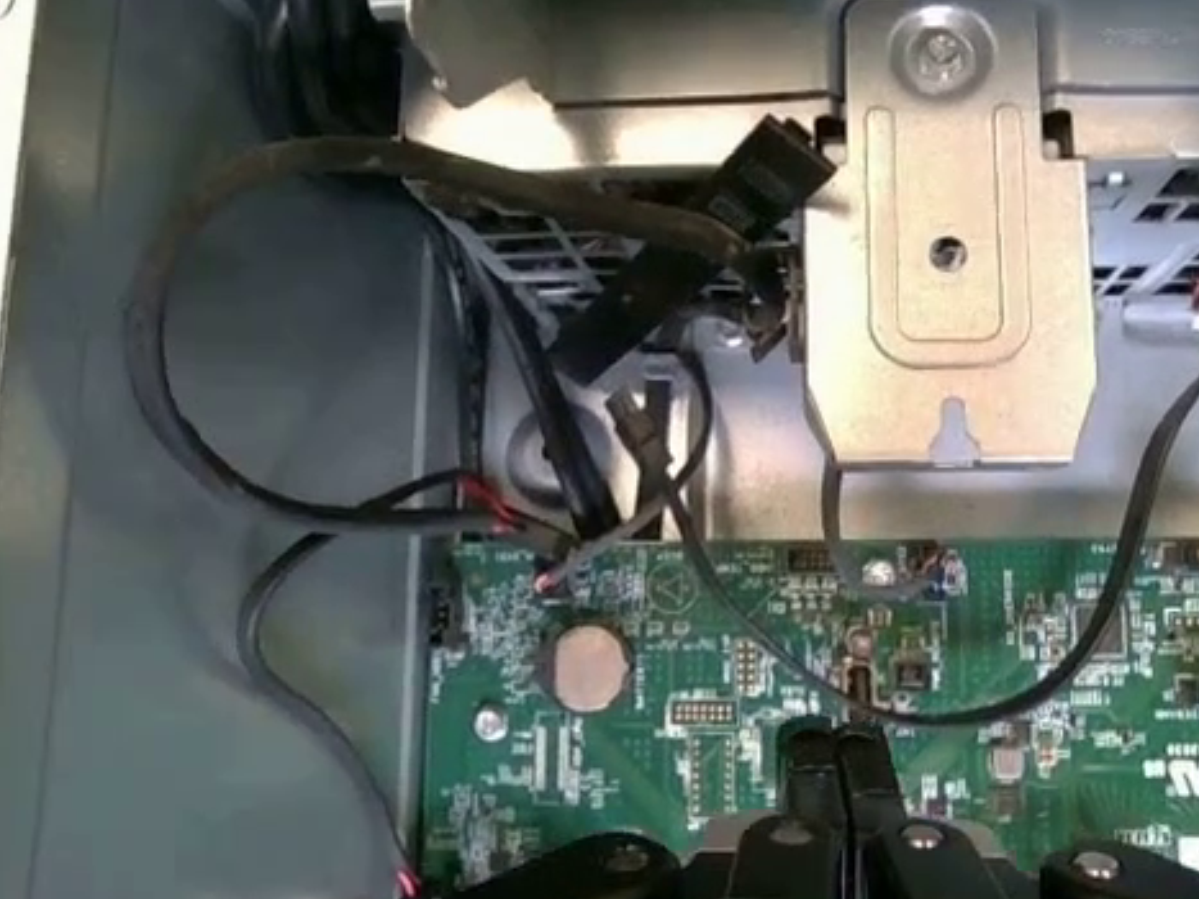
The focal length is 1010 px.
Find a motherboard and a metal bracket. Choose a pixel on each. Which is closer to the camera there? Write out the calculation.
Motherboard: pixel (609, 702), depth ≈ 24.2 cm
Metal bracket: pixel (951, 355), depth ≈ 16.9 cm
Comparison: 16.9 < 24.2
Closer to the camera: metal bracket
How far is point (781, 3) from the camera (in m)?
0.18
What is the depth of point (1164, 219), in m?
0.21
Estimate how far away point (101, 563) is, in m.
0.14
